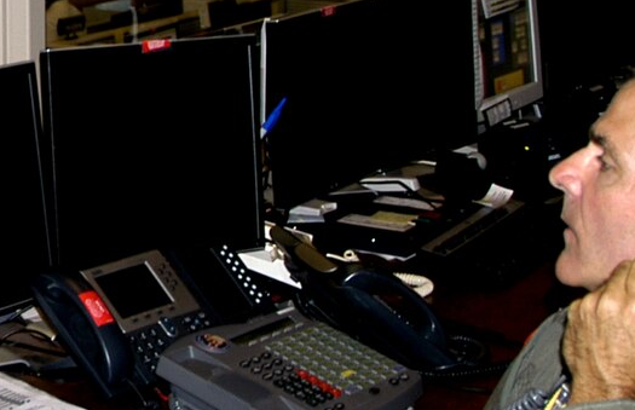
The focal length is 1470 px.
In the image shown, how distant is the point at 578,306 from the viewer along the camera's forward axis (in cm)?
152

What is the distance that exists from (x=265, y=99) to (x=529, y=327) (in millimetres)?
652

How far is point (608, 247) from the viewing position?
1.66 metres

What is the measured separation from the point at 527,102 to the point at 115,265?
181 centimetres

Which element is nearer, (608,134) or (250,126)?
(608,134)

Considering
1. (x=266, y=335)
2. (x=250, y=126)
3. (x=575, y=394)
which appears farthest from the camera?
(x=250, y=126)

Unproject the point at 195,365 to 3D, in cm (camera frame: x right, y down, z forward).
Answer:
(-17, 22, 205)

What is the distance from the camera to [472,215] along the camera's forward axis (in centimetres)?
306

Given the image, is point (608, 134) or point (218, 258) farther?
point (218, 258)

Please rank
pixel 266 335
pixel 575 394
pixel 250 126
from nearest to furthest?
pixel 575 394, pixel 266 335, pixel 250 126

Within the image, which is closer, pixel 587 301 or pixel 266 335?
pixel 587 301

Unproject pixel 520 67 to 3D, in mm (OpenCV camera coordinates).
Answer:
(513, -347, 3771)

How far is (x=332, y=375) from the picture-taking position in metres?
2.09

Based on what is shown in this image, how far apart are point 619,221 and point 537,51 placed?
2.22 metres

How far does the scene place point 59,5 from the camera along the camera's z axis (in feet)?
11.5

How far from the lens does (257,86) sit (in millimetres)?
2642

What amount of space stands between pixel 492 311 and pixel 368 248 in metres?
0.34

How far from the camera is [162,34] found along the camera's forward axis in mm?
3842

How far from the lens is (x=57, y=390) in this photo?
2.21 metres

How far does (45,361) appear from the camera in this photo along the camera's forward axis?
2.30 m

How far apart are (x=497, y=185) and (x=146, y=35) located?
1.04 m

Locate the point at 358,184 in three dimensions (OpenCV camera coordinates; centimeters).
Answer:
(9, -5, 338)

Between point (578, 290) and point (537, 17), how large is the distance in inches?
47.2
